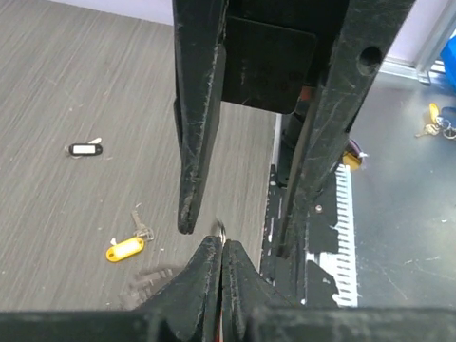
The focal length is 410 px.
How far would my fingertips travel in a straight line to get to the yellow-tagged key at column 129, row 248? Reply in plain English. Right now, the yellow-tagged key at column 129, row 248 is 15.3 inches from the gripper tips.
